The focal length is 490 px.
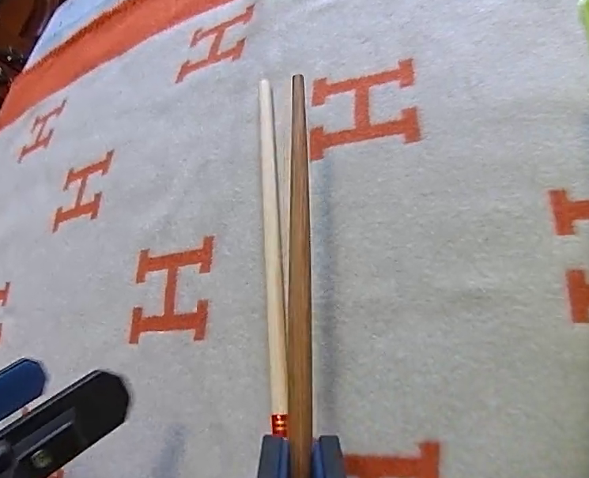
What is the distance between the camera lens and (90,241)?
0.799 feet

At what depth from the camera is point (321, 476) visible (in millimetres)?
96

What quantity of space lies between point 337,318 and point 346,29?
140mm

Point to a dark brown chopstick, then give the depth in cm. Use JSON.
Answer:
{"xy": [297, 286], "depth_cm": 14.4}

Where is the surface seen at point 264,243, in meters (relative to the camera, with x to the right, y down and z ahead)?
(-0.011, 0.002, 0.181)

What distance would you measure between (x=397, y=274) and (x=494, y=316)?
0.035 metres

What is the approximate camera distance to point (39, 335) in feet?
0.781

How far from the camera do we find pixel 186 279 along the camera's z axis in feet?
0.647

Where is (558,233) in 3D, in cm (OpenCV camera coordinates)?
(8.1, -0.5, 13.4)

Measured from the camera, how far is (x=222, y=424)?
0.161m

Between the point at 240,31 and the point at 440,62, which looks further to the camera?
the point at 240,31

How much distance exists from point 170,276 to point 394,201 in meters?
0.099

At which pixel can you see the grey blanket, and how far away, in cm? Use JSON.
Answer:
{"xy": [155, 191], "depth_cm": 23.1}

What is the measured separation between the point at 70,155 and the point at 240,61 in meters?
0.135

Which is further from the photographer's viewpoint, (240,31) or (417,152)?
(240,31)

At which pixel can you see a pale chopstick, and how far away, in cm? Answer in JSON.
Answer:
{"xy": [271, 254], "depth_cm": 17.4}

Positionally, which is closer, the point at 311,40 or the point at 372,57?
the point at 372,57

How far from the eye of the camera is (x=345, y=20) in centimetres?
21.9

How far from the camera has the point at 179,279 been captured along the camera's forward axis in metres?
0.199

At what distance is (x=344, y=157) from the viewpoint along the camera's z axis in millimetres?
184
